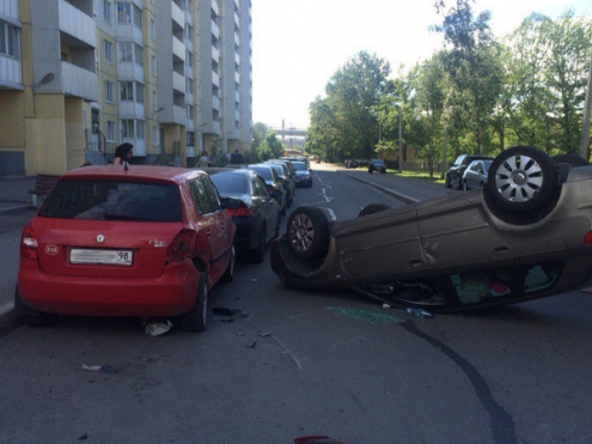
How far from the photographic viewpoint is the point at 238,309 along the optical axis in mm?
7353

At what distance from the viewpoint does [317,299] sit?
26.0 feet

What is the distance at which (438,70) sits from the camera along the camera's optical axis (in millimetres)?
48502

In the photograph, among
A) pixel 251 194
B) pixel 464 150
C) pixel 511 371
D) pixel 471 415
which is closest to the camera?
pixel 471 415

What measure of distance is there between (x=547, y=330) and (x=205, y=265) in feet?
11.6

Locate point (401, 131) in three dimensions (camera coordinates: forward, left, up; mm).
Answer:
(69094, -11181, 9652)

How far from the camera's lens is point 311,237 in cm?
800

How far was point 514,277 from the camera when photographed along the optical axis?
6.61m

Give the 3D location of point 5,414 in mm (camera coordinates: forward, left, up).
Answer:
(4298, 1917, -1270)

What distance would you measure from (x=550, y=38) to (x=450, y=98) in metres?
8.32

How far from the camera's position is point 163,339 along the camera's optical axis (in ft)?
20.0

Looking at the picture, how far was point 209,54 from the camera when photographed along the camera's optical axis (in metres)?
70.2

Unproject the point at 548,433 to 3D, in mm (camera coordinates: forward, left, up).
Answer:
(4117, -1598, -1341)

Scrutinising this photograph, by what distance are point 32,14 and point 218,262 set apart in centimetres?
2457

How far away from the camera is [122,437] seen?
3.98 meters

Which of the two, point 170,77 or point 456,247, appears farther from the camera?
point 170,77

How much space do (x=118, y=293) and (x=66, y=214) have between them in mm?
948

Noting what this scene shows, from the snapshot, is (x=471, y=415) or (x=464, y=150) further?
(x=464, y=150)

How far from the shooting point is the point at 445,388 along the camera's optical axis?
193 inches

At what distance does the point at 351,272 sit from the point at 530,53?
1794 inches

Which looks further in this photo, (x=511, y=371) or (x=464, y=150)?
(x=464, y=150)

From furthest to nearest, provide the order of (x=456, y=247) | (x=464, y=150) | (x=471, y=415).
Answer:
(x=464, y=150) > (x=456, y=247) > (x=471, y=415)

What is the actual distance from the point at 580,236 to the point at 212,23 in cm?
6888
